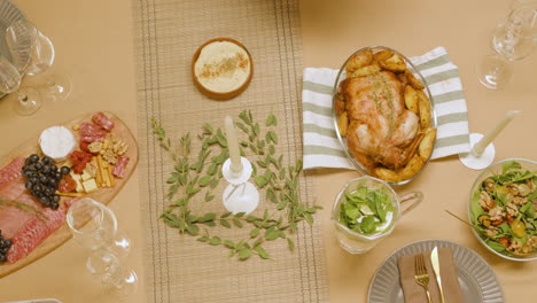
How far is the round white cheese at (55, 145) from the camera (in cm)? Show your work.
Opposite edges: (38, 143), (76, 143)
Real size ≈ 9.7 cm
Size in the image = 76 − 38 = 38 px
Focal length ≈ 490 px
Depth = focal length × real size ÷ size in the image = 490 × 9.7 ÷ 38 = 125.1 cm
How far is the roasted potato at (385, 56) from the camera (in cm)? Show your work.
Opposite edges: (375, 60), (393, 52)
Real size ≈ 4.9 cm
Size in the image = √((393 − 375)² + (60 − 52)²) = 20 px
Depth = focal length × real size ÷ size in the image = 490 × 4.9 ÷ 20 = 120.0 cm
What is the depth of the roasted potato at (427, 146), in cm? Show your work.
Opposite edges: (434, 128), (424, 161)
Real size ≈ 8.1 cm
Size in the image = √((434 − 424)² + (161 − 128)²) = 34 px
Depth = focal length × real size ÷ size in the image = 490 × 8.1 ÷ 34 = 116.7 cm
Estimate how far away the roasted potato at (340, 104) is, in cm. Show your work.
Opposite edges: (337, 94), (338, 115)
Real size ≈ 5.4 cm
Size in the image = √((338 − 337)² + (115 − 94)²) = 21 px
Depth = focal length × real size ÷ size in the image = 490 × 5.4 ÷ 21 = 126.0 cm
